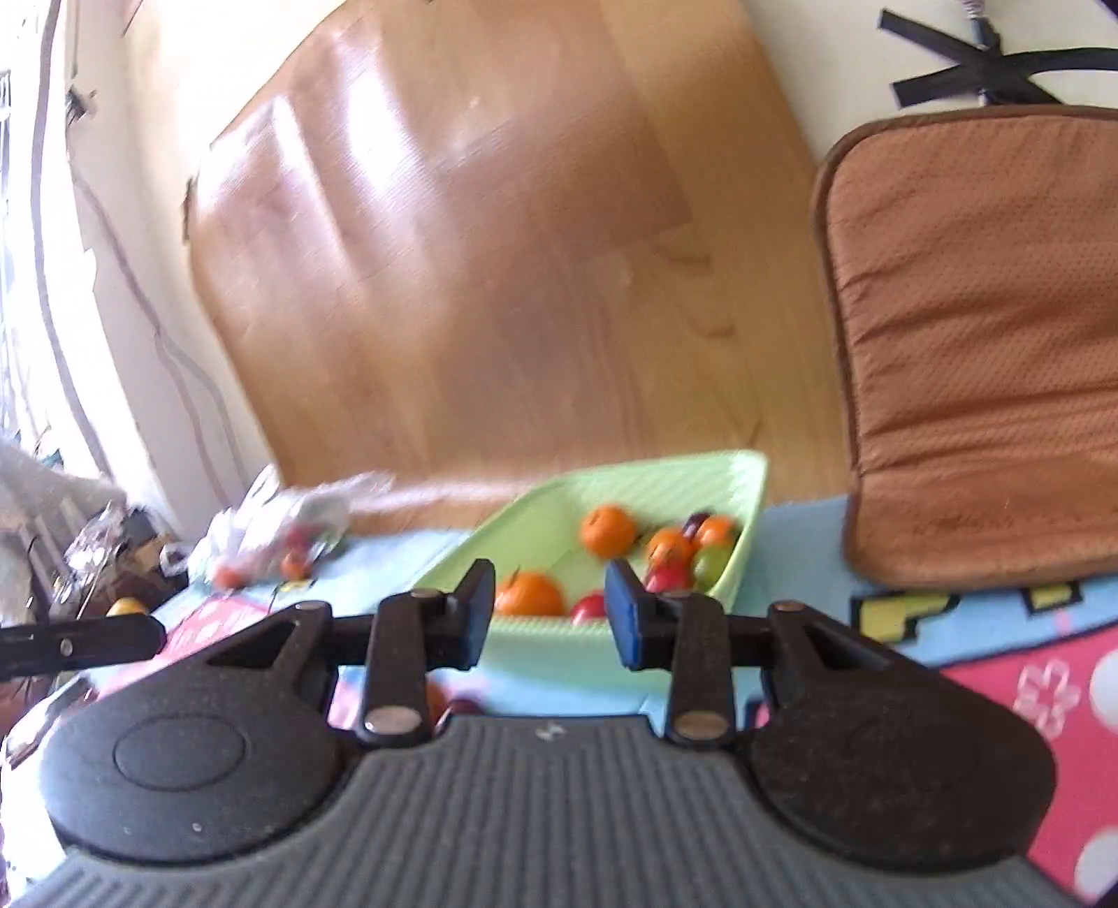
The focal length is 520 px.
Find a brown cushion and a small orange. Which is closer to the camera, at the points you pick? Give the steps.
Brown cushion: at (968, 231), depth ≈ 21.7 cm
Small orange: at (607, 534), depth ≈ 32.8 cm
Compare the depths: 21.7 < 32.8
Closer: brown cushion
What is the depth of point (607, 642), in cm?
18.8
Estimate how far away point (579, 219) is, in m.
0.345
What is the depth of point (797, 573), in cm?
25.2
